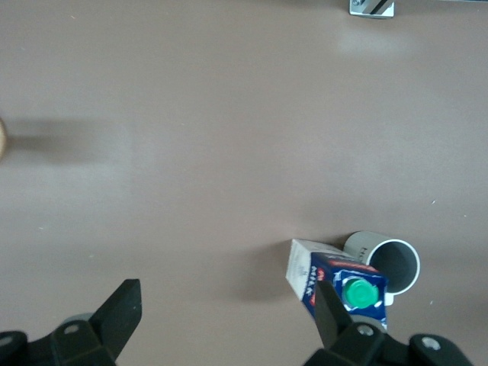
<question>Is the green cap at (361, 293) too wide to fit between the fingers when they open to 1.6cm? Answer yes or no.</question>
<answer>Yes</answer>
<question>Using the green cap at (361, 293) as the baseline, is the cup farther from the camera or closer to it?</question>
<answer>Farther</answer>
